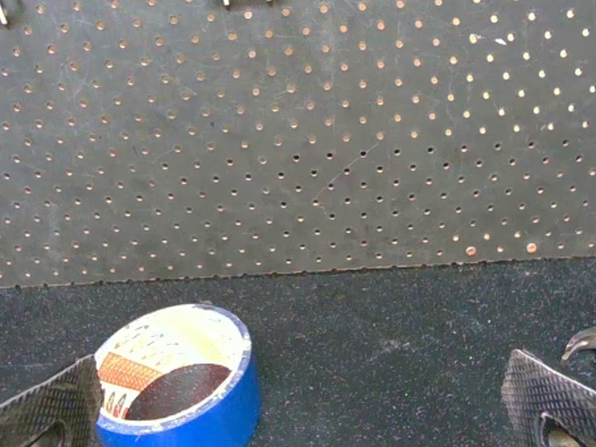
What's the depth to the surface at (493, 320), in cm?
About 30.9cm.
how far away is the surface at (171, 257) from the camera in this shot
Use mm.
About 374mm.
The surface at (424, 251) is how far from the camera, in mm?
About 362mm.
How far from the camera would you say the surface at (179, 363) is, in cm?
About 28.6cm.
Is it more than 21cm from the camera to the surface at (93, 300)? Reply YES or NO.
YES.
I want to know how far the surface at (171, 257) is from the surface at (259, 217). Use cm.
About 8.7cm.
